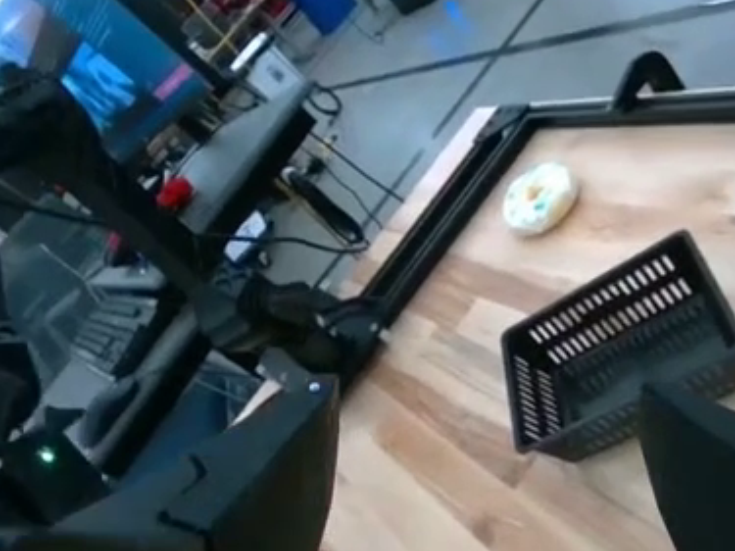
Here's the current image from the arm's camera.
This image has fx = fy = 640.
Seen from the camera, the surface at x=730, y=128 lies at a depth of 0.52 m.
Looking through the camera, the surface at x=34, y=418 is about 0.49 m away.
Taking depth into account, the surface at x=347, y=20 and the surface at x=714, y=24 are 4.42 m apart.
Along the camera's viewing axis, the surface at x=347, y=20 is 6.10 m out.
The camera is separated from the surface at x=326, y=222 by 1.70 m.
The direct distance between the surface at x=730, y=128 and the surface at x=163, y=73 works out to 0.77 m.
